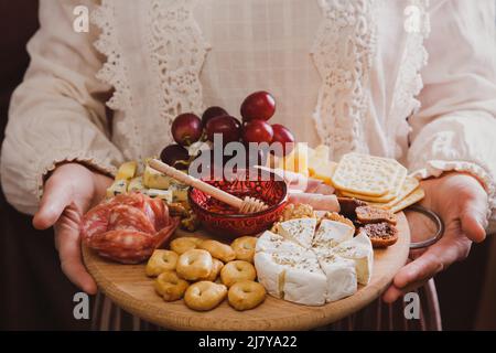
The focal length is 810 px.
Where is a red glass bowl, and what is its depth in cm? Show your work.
Location: (230, 216)
Endpoints: (196, 215), (287, 198)
Span in the image = sqrt((287 - 196)**2 + (215 - 198)**2) = 93 px
True span ~ 9.3 cm
Depth = focal length * true span / span in the image = 810 * 9.3 / 93 = 81.0 cm
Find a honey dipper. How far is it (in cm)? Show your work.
Location: (209, 189)
Endpoints: (149, 162), (266, 209)
Span in the image = sqrt((266 - 149)**2 + (209 - 162)**2) = 126 px
True span ~ 12.8 cm
Depth = focal length * true span / span in the image = 810 * 12.8 / 126 = 82.3 cm
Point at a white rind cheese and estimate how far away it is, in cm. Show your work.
Location: (313, 261)
Endpoints: (255, 261), (373, 260)
Span in the image = sqrt((373 - 255)**2 + (261 - 260)**2) = 118 px
True span ~ 11.1 cm
Depth = focal length * true span / span in the image = 810 * 11.1 / 118 = 76.2 cm
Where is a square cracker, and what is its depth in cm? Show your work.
Location: (366, 174)
Endpoints: (333, 174), (396, 174)
Span in the image = 396 - 333 = 63 px
True span ~ 7.0 cm
Depth = focal length * true span / span in the image = 810 * 7.0 / 63 = 90.0 cm
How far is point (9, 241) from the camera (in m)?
1.167
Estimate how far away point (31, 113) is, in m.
0.984
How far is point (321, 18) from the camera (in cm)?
92.0
